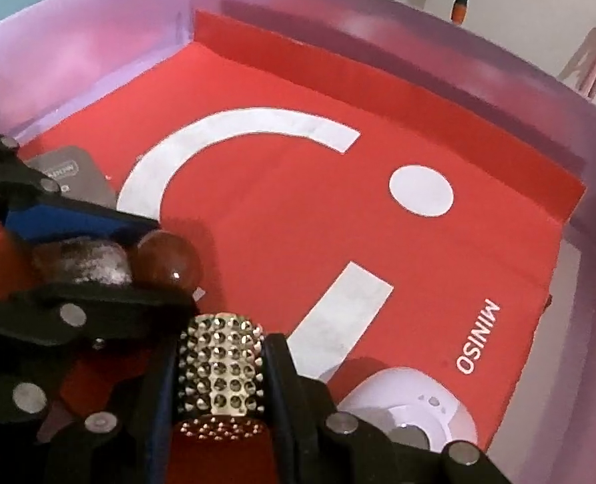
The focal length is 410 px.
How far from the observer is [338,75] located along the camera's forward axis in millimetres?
214

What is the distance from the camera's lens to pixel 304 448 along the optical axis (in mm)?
74

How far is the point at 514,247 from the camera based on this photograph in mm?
174

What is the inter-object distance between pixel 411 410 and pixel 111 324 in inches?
3.40

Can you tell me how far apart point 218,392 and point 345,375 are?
2.06 inches

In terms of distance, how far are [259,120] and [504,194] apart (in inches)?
5.28

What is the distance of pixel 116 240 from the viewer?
0.442 feet

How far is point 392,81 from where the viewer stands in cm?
20.0

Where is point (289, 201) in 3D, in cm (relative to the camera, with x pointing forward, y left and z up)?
(17.9, 0.3, 1.7)

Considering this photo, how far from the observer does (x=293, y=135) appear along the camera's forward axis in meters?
0.206

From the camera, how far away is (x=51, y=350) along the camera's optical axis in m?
0.077

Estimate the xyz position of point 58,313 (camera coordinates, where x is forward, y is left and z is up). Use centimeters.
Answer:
(8.5, 5.7, -1.8)

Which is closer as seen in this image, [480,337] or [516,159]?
[480,337]

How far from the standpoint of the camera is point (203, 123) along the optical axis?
205mm

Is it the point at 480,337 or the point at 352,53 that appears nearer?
the point at 480,337

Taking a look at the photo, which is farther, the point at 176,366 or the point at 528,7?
the point at 528,7

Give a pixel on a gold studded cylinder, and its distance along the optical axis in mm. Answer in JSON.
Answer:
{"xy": [220, 372], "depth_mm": 101}

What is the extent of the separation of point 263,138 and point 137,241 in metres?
0.091
